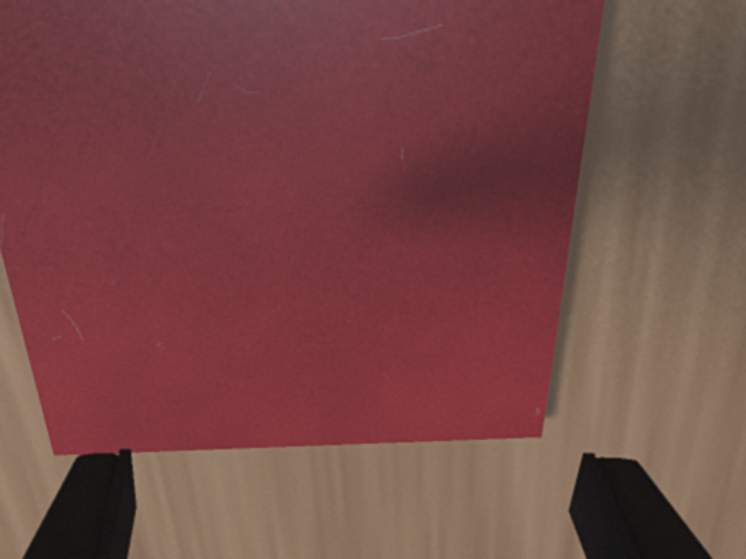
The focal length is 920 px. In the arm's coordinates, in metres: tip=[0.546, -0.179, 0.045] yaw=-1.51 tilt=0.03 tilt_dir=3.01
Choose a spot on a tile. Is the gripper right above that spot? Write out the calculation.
Tile: at (280, 211)
Where the gripper would land: (331, 230)
Gap right in the image ≈ -0.009 m
Gap up in the image ≈ 0.004 m
Image right, in the arm's axes = (cos(yaw), sin(yaw)) = (cos(-1.51), sin(-1.51)) = (0.061, -0.998)
Image up, in the arm's axes = (-sin(yaw), cos(yaw)) = (0.998, 0.061)
Move = gap right × image right + gap up × image up = -0.009 × (0.061, -0.998) + 0.004 × (0.998, 0.061) = (0.003, 0.009) m
Goal = tip + move = (0.546, -0.179) + (0.003, 0.009) = (0.549, -0.170) m
Length of the move = √(0.003² + 0.009²) = 0.009 m
Lined up (within 0.02 m)? 0.009 < 0.02, so yes
